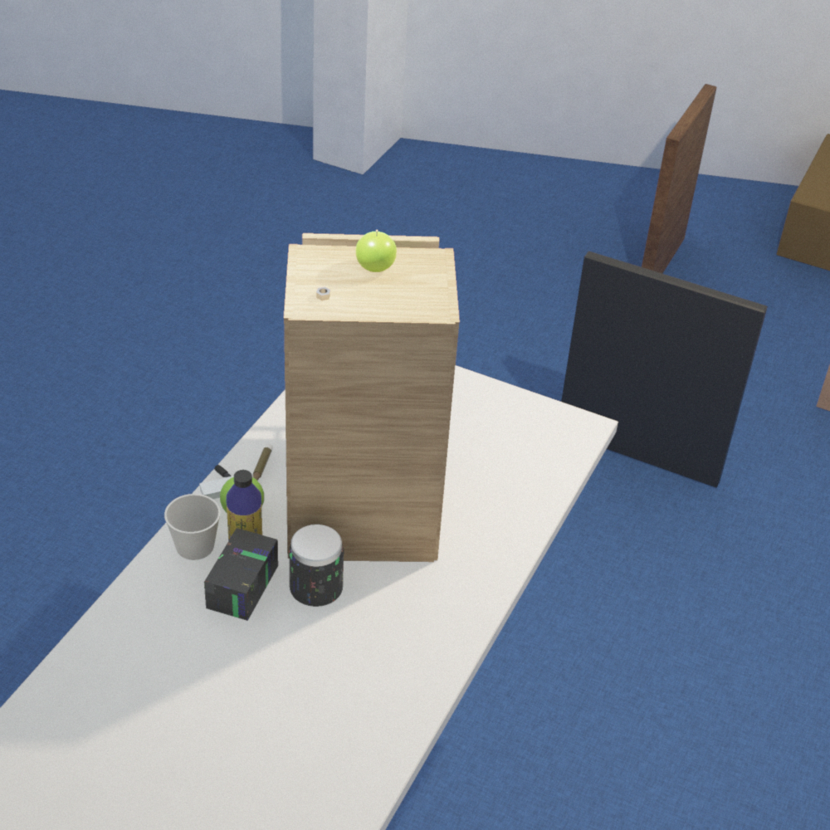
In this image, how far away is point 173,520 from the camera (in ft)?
7.62

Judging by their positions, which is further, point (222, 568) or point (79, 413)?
point (79, 413)

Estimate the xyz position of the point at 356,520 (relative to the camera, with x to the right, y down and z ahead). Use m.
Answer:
(-0.096, 0.173, 2.274)

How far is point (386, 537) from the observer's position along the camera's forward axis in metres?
2.30

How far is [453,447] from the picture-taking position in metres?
2.56

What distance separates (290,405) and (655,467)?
6.379ft

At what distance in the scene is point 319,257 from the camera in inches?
83.39

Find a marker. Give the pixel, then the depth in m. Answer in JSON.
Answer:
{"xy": [262, 461], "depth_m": 2.486}

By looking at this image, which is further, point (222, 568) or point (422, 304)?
point (222, 568)

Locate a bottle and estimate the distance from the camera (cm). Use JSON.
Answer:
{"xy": [244, 505], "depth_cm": 226.5}

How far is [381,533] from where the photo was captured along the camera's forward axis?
229.5cm

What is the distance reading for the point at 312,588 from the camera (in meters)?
2.22

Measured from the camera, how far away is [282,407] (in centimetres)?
262.4

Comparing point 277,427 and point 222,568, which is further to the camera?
point 277,427

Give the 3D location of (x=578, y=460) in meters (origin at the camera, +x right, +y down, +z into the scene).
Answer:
(0.300, 0.083, 2.555)

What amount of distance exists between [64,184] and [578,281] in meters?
1.79

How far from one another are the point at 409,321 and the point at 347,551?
0.49 metres

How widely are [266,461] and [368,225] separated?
7.555ft

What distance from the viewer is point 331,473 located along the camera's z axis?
2.20m
